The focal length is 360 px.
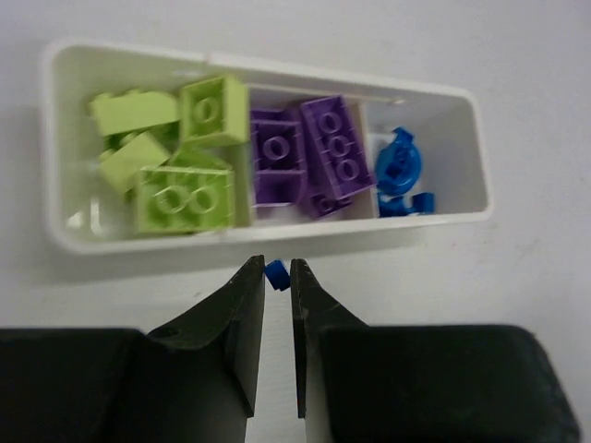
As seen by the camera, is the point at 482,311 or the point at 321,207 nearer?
the point at 321,207

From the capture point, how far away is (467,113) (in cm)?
26.8

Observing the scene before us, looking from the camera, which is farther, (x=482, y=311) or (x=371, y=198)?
(x=482, y=311)

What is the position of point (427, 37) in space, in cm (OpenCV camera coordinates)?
(12.5, -18.2, 34.5)

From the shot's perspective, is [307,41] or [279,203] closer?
[279,203]

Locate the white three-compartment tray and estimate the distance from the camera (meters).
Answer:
(352, 226), 0.205 meters

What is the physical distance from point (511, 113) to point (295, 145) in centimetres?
29.6

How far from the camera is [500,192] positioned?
0.361 meters

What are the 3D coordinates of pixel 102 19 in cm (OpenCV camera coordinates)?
(-12.2, -12.9, 22.3)

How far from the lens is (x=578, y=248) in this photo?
40.6cm

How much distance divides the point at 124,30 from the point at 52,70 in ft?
0.301

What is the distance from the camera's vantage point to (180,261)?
225mm

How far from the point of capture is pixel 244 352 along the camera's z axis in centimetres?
8.3

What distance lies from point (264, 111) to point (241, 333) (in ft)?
0.558

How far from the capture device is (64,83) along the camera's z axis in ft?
0.549

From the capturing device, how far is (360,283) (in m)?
0.277

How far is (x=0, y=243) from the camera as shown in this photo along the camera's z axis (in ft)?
0.618

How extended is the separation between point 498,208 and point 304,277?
0.310 metres
